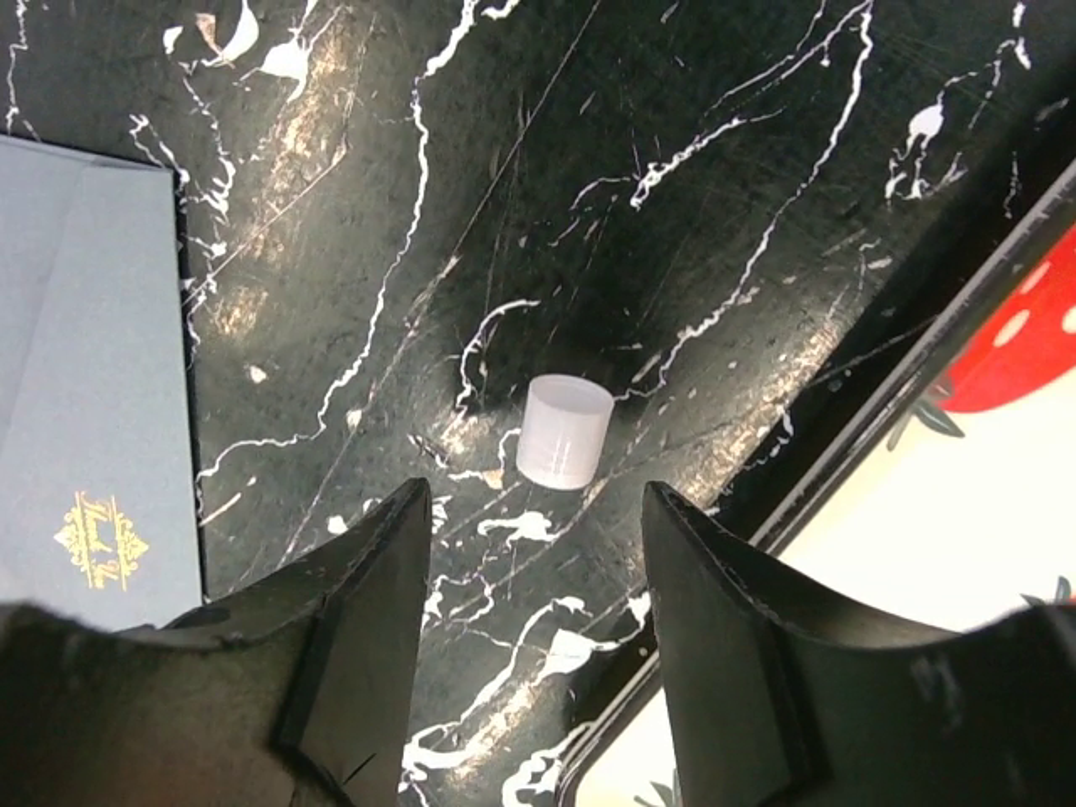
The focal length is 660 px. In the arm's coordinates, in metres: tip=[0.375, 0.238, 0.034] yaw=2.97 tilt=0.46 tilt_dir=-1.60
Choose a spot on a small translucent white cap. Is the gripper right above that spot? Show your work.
Small translucent white cap: pixel (564, 431)
Going straight down, the gripper lands at: (538, 483)
Gap right in the image ≈ 0.006 m
Gap up in the image ≈ 0.013 m
Image right, in the arm's axes = (cos(yaw), sin(yaw)) = (cos(2.97), sin(2.97)) = (-0.985, 0.171)
Image up, in the arm's axes = (-sin(yaw), cos(yaw)) = (-0.171, -0.985)
Move = gap right * image right + gap up * image up = 0.006 * (-0.985, 0.171) + 0.013 * (-0.171, -0.985) = (-0.008, -0.012) m
Goal = tip + move = (0.375, 0.238) + (-0.008, -0.012) = (0.367, 0.226) m
Distance to move = sqrt((-0.008)^2 + (-0.012)^2) = 0.014 m
Lined up (within 0.02 m)? 0.014 < 0.02, so yes
